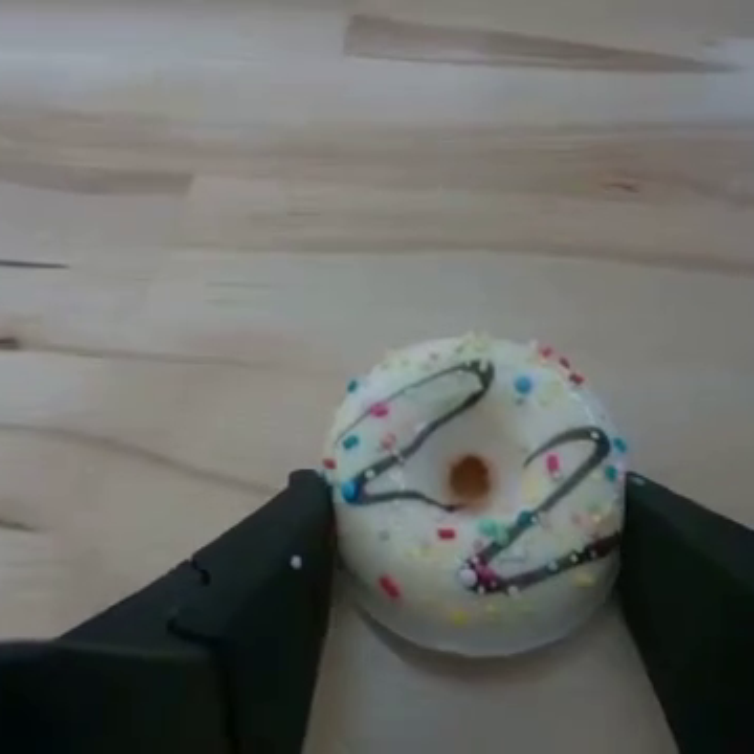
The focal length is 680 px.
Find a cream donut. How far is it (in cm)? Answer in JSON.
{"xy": [476, 449], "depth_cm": 10.0}
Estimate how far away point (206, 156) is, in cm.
15.8
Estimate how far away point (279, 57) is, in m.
0.176
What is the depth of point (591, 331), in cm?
12.8
